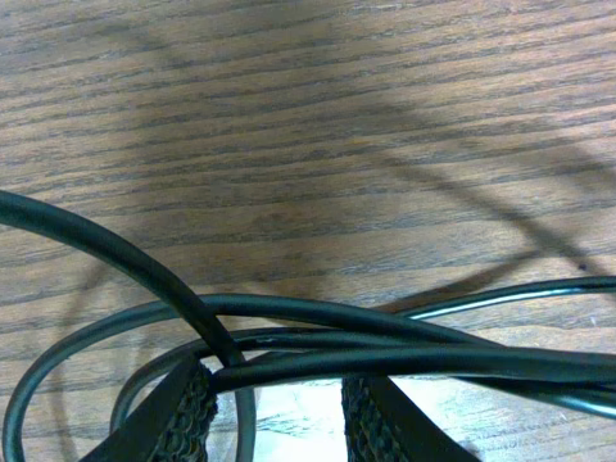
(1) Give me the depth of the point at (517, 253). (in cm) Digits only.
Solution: 13.4
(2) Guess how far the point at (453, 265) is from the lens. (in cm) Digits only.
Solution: 13.4
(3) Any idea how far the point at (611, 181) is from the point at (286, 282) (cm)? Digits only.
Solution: 10.5
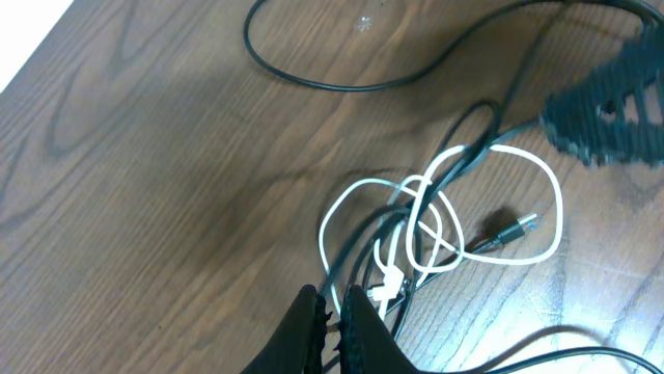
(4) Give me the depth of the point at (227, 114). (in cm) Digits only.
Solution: 30.8
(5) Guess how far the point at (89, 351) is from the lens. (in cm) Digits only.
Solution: 28.1
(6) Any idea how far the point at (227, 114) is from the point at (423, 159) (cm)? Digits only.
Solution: 17.9
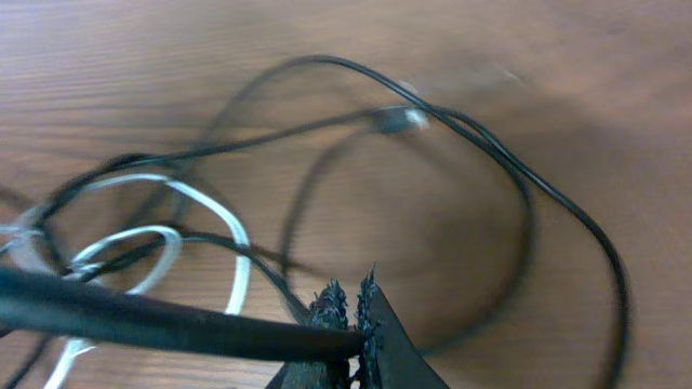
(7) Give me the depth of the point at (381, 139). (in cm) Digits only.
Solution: 22.8
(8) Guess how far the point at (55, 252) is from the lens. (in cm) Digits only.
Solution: 23.8
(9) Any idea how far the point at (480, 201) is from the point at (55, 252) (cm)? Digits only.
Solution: 28.1
